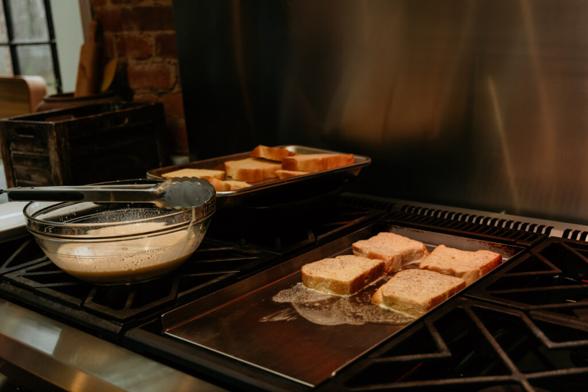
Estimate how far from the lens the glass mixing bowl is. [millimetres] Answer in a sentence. The depth at the glass mixing bowl is 1071 millimeters.
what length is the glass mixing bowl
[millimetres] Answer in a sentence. At its longest, the glass mixing bowl measures roughly 239 millimeters.
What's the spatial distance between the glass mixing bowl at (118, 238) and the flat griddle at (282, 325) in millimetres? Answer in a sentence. The distance of the glass mixing bowl at (118, 238) from the flat griddle at (282, 325) is about 248 millimeters.
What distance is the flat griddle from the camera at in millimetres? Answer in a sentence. The flat griddle has a depth from the camera of 1055 millimeters.
